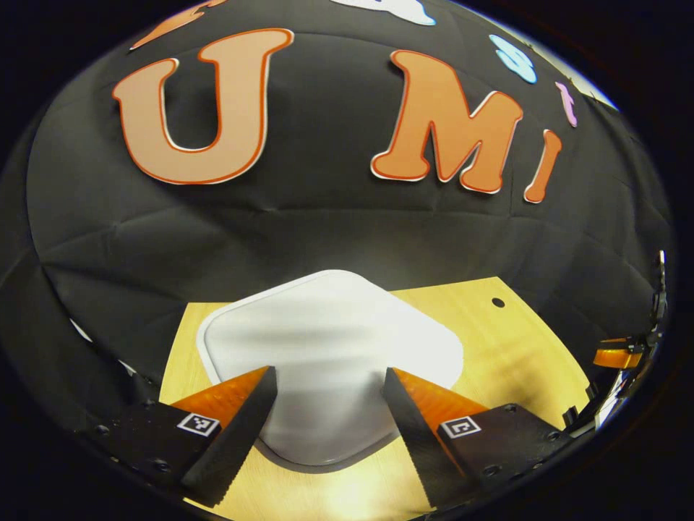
Prompt: which one closer to camera, point (368, 177) or the point at (329, 325)? Answer in a sentence.
Response: The point at (329, 325) is closer to the camera.

Prompt: Estimate the true distance between point (194, 324) and point (231, 423). [inches] Tell me briefly.
Response: 24 inches or so.

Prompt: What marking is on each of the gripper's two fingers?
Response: Each one has a small square tag with a black-and-white coded pattern.

Prompt: In three-dimensional space, how far apart are the point at (329, 325) and point (380, 252) in inches? Answer in a sentence.
Response: The distance is about 14 inches.

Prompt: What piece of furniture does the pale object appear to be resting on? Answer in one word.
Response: Table

Prompt: For this image, is the camera closer to point (380, 252) or not, when compared with point (231, 423)? Answer yes or no.
Response: no

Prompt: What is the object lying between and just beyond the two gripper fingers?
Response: It is a flat, pale grey-white tray-like object with rounded corners.

